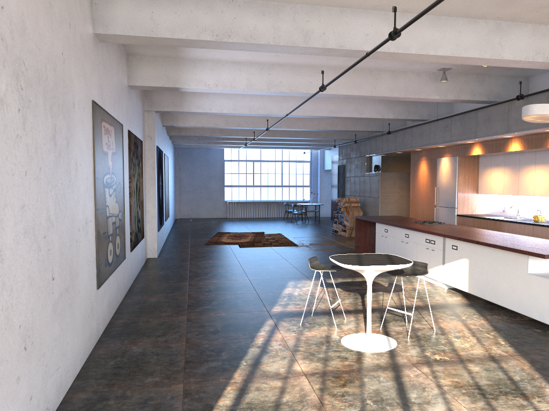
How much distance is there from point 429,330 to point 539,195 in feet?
17.4

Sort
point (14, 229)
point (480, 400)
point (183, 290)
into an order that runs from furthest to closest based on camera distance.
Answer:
point (183, 290) → point (480, 400) → point (14, 229)

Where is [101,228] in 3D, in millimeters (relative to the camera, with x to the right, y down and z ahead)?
(-2294, 154, 5639)

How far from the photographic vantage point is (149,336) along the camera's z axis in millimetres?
5531

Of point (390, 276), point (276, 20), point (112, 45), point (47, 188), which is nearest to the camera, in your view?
point (47, 188)

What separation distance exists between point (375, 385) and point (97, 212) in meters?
3.55

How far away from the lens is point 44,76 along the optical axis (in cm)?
353

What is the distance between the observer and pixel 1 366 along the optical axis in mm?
2695

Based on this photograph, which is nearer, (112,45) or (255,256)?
(112,45)

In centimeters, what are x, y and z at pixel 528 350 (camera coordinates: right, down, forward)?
(251, 145, 510)

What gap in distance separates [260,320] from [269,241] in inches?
325

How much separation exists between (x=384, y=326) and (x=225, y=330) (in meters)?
1.96

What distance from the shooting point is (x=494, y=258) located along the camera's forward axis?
667 centimetres

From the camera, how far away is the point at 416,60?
647cm

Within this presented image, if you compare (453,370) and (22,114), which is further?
(453,370)

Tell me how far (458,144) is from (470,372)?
309 inches

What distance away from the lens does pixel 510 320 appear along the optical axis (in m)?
6.20

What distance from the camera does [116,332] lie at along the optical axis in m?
5.69

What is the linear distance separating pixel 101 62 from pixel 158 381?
3.86 meters

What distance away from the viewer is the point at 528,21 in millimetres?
6386

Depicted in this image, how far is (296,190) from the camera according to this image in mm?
25370

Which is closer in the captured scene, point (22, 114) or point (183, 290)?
point (22, 114)

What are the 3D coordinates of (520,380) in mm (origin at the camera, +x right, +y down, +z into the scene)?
(2054, 1500, 4310)
